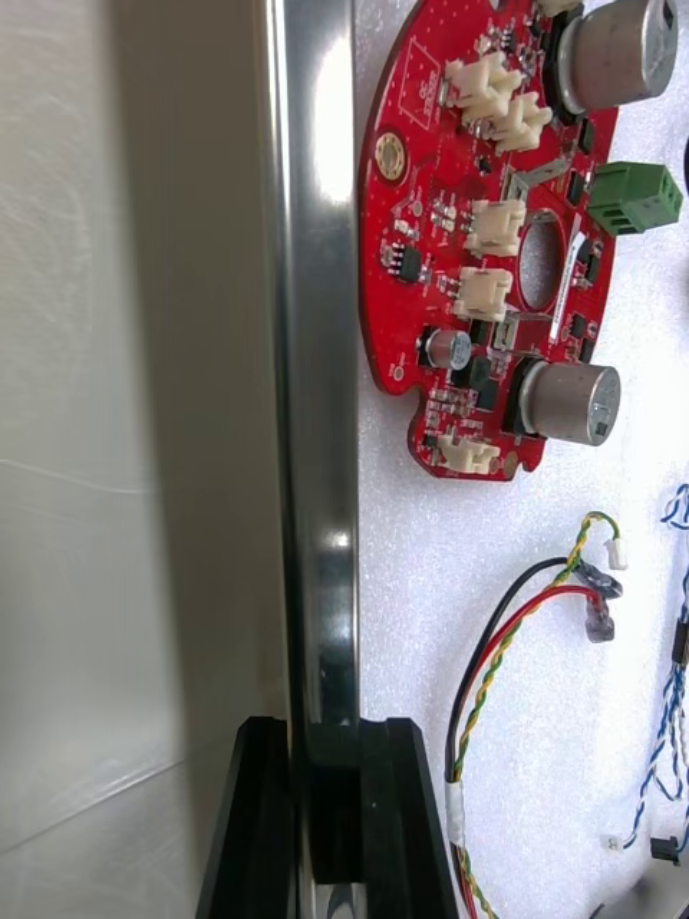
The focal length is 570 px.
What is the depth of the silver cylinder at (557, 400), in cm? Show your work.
True size ≈ 2.2 cm
Endpoints: (519, 395), (618, 408)
Size in pixels = √((618 - 519)² + (408 - 395)²) = 100 px
Distance = focal length · true size / size in pixels = 570 · 2.2 / 100 = 12.5 cm
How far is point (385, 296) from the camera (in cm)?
10.6
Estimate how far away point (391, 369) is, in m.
0.111
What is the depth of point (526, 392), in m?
0.133
